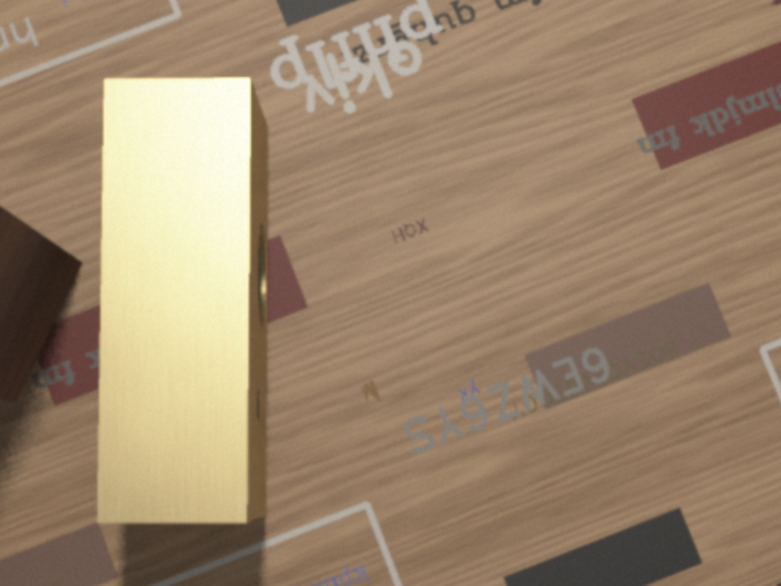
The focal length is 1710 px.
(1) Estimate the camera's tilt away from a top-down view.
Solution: around 6 degrees
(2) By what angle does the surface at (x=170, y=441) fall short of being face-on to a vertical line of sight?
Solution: around 0 degrees
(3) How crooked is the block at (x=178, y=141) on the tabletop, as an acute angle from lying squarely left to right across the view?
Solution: around 90 degrees
